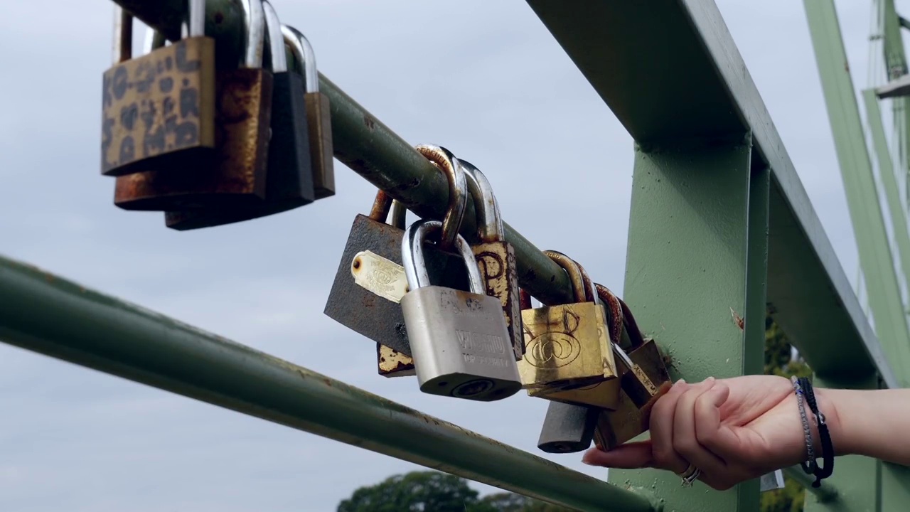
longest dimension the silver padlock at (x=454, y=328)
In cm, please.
7.6

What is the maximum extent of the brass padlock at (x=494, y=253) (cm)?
9.0

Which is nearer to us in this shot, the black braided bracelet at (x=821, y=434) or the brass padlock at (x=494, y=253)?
brass padlock

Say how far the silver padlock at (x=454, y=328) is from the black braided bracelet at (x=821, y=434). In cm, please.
33.2

